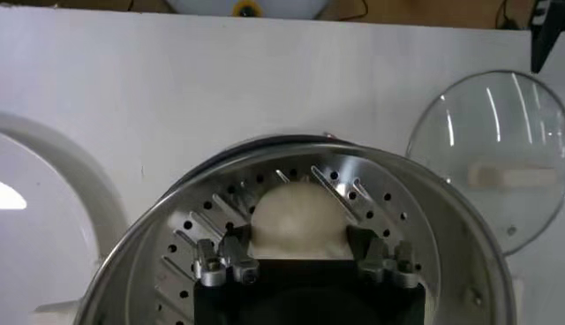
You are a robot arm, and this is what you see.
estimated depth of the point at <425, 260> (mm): 272
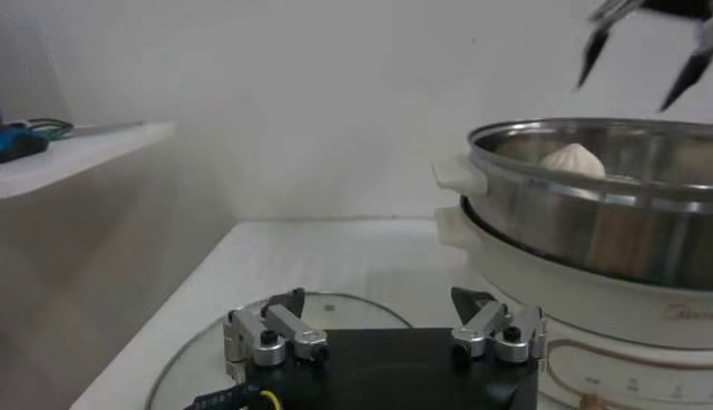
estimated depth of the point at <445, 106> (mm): 648
